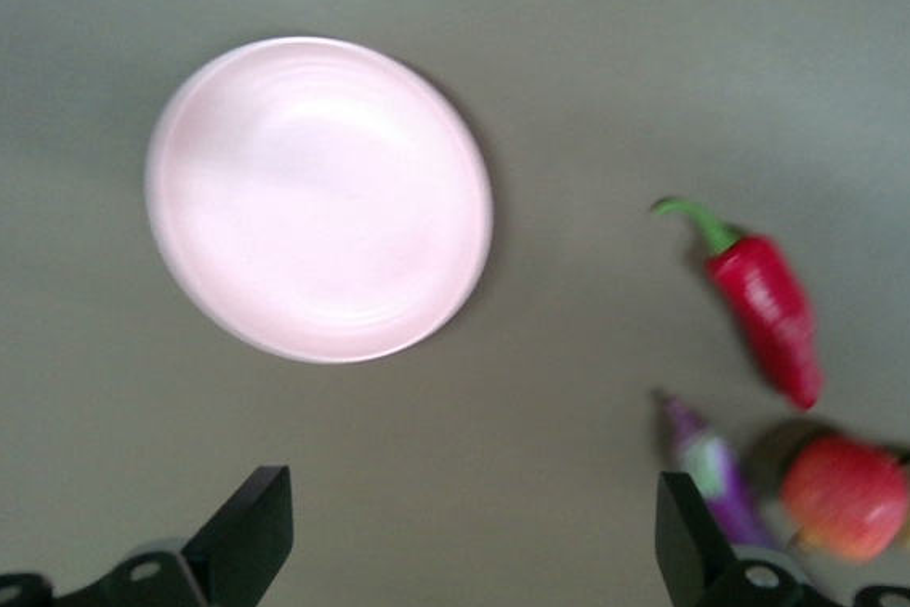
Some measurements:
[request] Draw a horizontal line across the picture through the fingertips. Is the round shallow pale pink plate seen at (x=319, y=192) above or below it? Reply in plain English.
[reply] In the picture, the round shallow pale pink plate seen at (x=319, y=192) is above the fingertips.
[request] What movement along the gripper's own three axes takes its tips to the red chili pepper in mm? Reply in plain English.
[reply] 152 millimeters right, 45 millimeters up and 214 millimeters forward in the gripper frame.
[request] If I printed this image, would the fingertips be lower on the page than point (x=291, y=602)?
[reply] No.
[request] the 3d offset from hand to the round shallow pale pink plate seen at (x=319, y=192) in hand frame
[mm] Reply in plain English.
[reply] 110 millimeters left, 92 millimeters up and 227 millimeters forward, relative to the hand.
